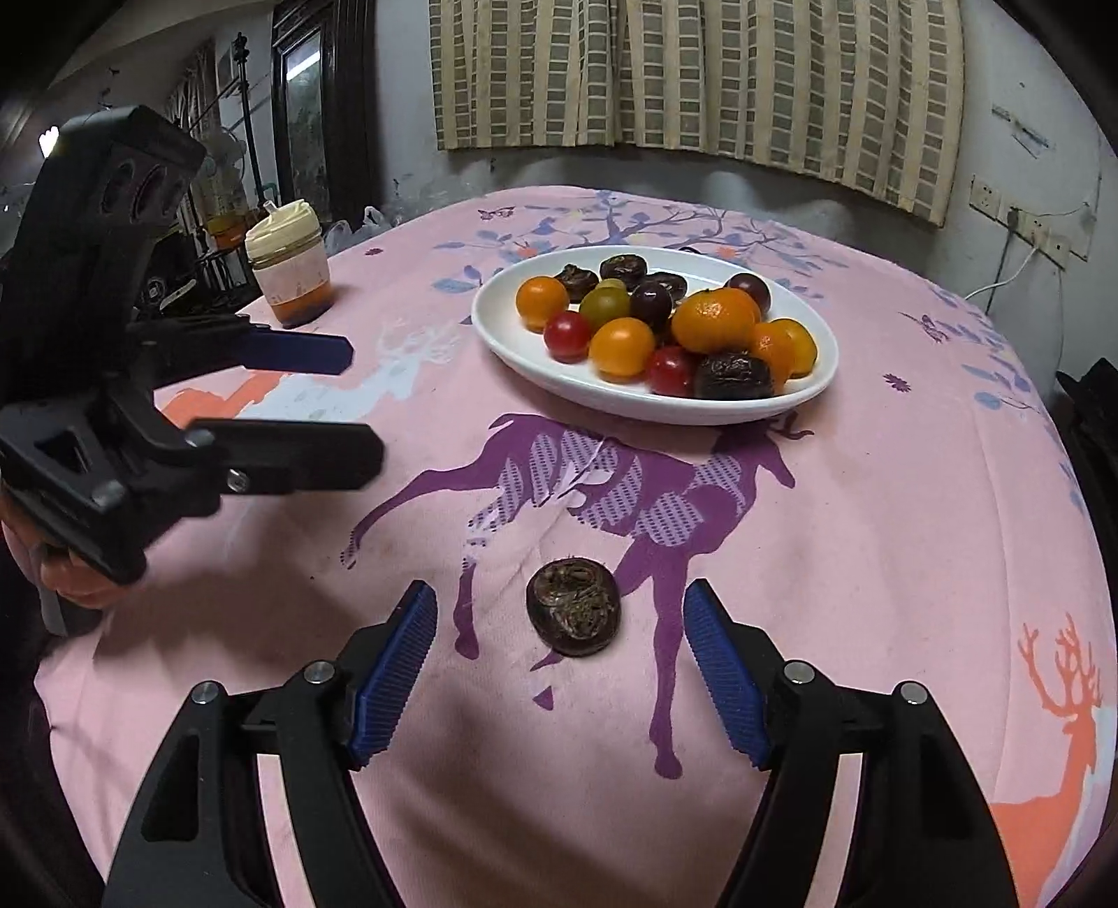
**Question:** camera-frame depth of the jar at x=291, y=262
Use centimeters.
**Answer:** approximately 31.3 centimeters

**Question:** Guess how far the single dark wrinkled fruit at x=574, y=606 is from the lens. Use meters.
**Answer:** approximately 0.144 meters

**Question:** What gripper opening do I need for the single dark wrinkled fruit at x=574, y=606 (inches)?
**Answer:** approximately 1.3 inches

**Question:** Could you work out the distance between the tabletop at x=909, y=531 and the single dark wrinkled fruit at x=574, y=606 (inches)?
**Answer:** approximately 7.0 inches

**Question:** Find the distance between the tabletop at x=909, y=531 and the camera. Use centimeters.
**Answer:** approximately 16.7 centimeters

